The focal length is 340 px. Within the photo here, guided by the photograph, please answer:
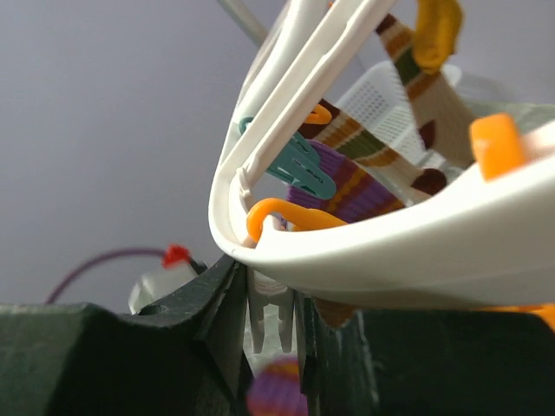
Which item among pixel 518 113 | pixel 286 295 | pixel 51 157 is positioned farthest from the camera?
pixel 51 157

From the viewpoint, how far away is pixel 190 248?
804 millimetres

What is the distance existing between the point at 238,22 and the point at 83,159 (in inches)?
17.77

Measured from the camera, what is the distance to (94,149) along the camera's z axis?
65.4 centimetres

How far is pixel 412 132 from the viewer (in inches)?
22.64

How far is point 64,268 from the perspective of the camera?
0.696m

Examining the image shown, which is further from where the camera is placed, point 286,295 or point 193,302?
point 286,295

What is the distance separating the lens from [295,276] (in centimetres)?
9.2

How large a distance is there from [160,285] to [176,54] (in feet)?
1.849

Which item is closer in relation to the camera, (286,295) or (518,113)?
(286,295)

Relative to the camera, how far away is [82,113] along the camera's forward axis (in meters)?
0.628

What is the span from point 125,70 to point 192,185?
10.33 inches

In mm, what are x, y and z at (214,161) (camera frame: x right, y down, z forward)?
(-155, -100, 765)

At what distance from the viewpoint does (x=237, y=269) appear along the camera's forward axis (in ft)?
0.363

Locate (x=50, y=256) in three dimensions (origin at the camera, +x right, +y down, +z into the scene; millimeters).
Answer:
(-468, 100, 677)

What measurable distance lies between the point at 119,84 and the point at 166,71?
0.093 m

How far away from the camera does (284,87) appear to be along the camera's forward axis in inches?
5.76
